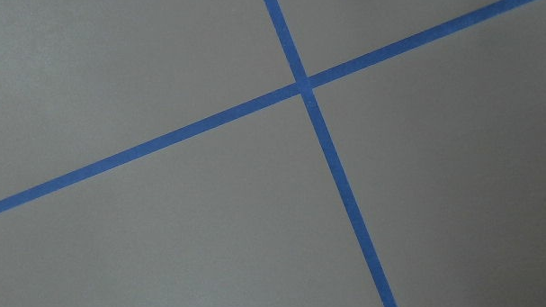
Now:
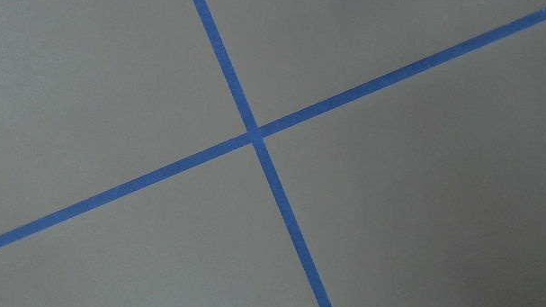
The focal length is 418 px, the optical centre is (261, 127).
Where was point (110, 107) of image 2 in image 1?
[152, 54]
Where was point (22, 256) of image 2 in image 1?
[64, 206]
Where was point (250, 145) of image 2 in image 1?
[298, 96]
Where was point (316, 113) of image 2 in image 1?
[370, 63]
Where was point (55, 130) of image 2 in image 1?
[96, 77]
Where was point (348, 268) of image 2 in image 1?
[400, 228]
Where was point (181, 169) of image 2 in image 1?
[225, 120]
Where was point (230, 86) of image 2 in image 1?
[279, 33]
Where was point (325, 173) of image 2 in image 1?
[378, 127]
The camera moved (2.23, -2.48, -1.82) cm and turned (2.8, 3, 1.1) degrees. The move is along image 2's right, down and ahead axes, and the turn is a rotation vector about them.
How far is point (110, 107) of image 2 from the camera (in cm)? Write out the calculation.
Same point in image 1: (152, 54)
Lens distortion: small
With the camera's turn undone = (152, 54) rotated by (-2.8, -3, -1.1) degrees = (128, 76)
Disparity in y = 76 - 107 = -31 px
Pixels from centre = 76 - 127 = -51 px
Depth = (focal length * move down - pixels from centre * move ahead) / disparity = (418 * (-2.48) - (-51) * (-1.82)) / (-31) = (-1036.64 - 92.82) / (-31) = -1129.46 / (-31) = 36.4 cm
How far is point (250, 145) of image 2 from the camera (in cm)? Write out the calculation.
Same point in image 1: (298, 96)
Lens distortion: small
With the camera's turn undone = (298, 96) rotated by (-2.8, -3, -1.1) degrees = (276, 116)
Disparity in y = 116 - 145 = -29 px
Pixels from centre = 116 - 127 = -11 px
Depth = (focal length * move down - pixels from centre * move ahead) / disparity = (418 * (-2.48) - (-11) * (-1.82)) / (-29) = (-1036.64 - 20.02) / (-29) = -1056.66 / (-29) = 36.4 cm
